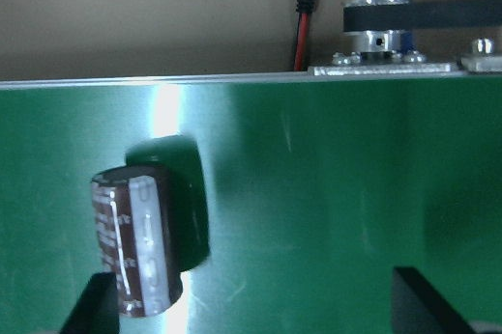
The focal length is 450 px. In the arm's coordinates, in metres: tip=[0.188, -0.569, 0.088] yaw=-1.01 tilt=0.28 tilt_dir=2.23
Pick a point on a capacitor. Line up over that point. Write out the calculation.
Capacitor: at (129, 195)
Spot straight below the gripper: (261, 256)
Gap right in the image ≈ -0.046 m
Gap up in the image ≈ 0.028 m
Image right, in the arm's axes = (cos(yaw), sin(yaw)) = (cos(-1.01), sin(-1.01)) = (0.532, -0.847)
Image up, in the arm's axes = (-sin(yaw), cos(yaw)) = (0.847, 0.532)
Move = gap right × image right + gap up × image up = -0.046 × (0.532, -0.847) + 0.028 × (0.847, 0.532) = (-0.001, 0.054) m
Goal = tip + move = (0.188, -0.569) + (-0.001, 0.054) = (0.187, -0.515) m
Length of the move = √((-0.001)² + 0.054²) = 0.054 m
Lined up already (within 0.02 m)? 0.054 ≥ 0.02, so no
